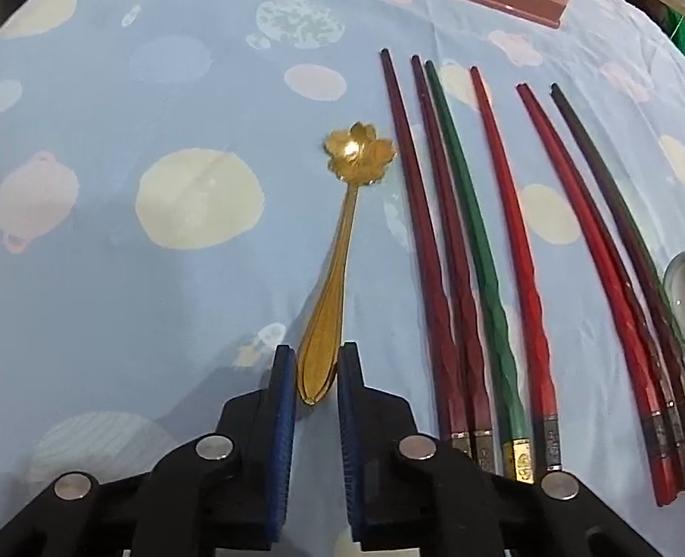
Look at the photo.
what depth is the blue patterned tablecloth located at x=101, y=107 at
No need to be exact. Reply in plain English.
Answer:
It's about 17 cm away.
Is the surface at x=434, y=481 further back in the scene than the gold flower-bowled spoon located at x=339, y=258? Write 1 for yes and 0 for no.
Answer:
0
Let me check the distance from the gold flower-bowled spoon located at x=339, y=258 to the blue patterned tablecloth located at x=101, y=107. No need to be exact. Reply in plain English.
Answer:
Somewhere around 12 cm.
Is it the surface at x=640, y=506 or the surface at x=636, y=409 that's farther from the camera? Reply in plain English.
Answer:
The surface at x=636, y=409 is further.
Need depth of the surface at x=150, y=306 from the camera. No need to be exact. Reply in plain English.
Answer:
It's 14 cm away.
Tell me the distance from the camera to the surface at x=2, y=408. No need to be exact. Reply in plain English.
Answer:
About 11 cm.
Range to the surface at x=486, y=201? No need to be exact. Reply in plain English.
Answer:
Depth: 19 cm.
